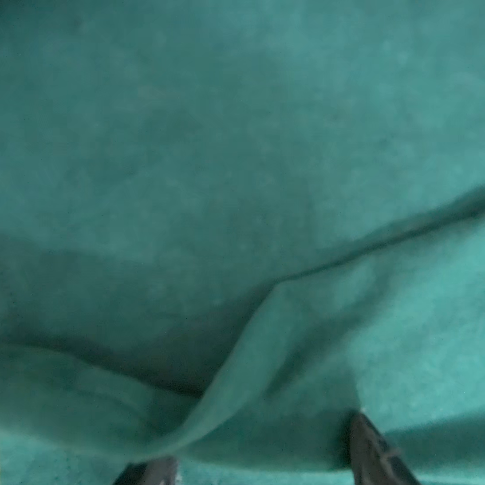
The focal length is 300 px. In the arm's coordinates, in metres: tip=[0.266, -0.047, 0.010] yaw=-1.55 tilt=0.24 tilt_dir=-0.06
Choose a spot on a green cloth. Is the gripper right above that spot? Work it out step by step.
Green cloth: pixel (237, 220)
Where the gripper would land: (260, 427)
Offset right in the image ~ -0.007 m
Offset up in the image ~ 0.061 m
Image right, in the arm's axes = (cos(yaw), sin(yaw)) = (cos(-1.55), sin(-1.55)) = (0.021, -1.000)
Image up, in the arm's axes = (-sin(yaw), cos(yaw)) = (1.000, 0.021)
Move = offset right * image right + offset up * image up = -0.007 * (0.021, -1.000) + 0.061 * (1.000, 0.021) = (0.061, 0.008) m
Target = tip + move = (0.266, -0.047) + (0.061, 0.008) = (0.327, -0.039) m
Length of the move = sqrt(0.061**2 + 0.008**2) = 0.062 m
Lined up (within 0.02 m)? 0.062 >= 0.02, so no
